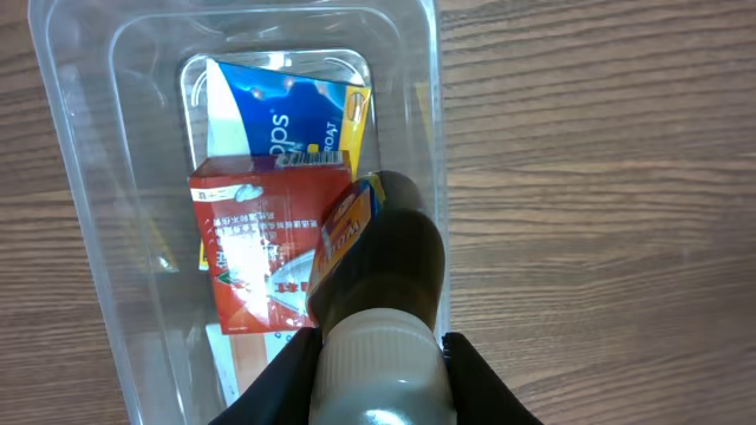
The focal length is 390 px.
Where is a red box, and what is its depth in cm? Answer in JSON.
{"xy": [264, 196], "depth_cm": 17.7}
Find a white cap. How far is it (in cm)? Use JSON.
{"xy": [382, 379], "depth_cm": 7.1}
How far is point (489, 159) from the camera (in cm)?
25.3
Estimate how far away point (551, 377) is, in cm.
30.5
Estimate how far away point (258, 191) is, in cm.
17.6
